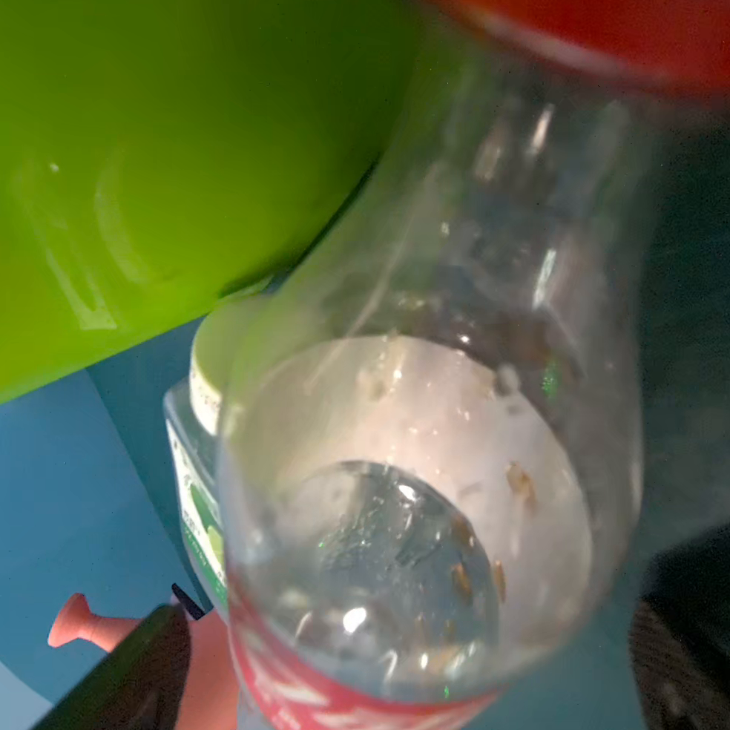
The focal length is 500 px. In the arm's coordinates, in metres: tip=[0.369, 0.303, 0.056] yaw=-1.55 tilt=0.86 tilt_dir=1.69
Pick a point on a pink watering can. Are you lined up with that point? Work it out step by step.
Pink watering can: at (209, 694)
Spot straight below the gripper: (518, 509)
Gap right in the picture ≈ -0.225 m
Gap up in the picture ≈ -0.366 m
Picture right, in the arm's axes = (cos(yaw), sin(yaw)) = (cos(-1.55), sin(-1.55)) = (0.021, -1.000)
Picture up, in the arm's axes = (-sin(yaw), cos(yaw)) = (1.000, 0.021)
Move = gap right · picture right + gap up · picture up = -0.225 · (0.021, -1.000) + (-0.366) · (1.000, 0.021) = (-0.371, 0.217) m
Target = tip + move = (0.369, 0.303) + (-0.371, 0.217) = (-0.002, 0.520) m
Length of the move = √((-0.371)² + 0.217²) = 0.430 m
Lined up (within 0.02 m)? 0.430 ≥ 0.02, so no
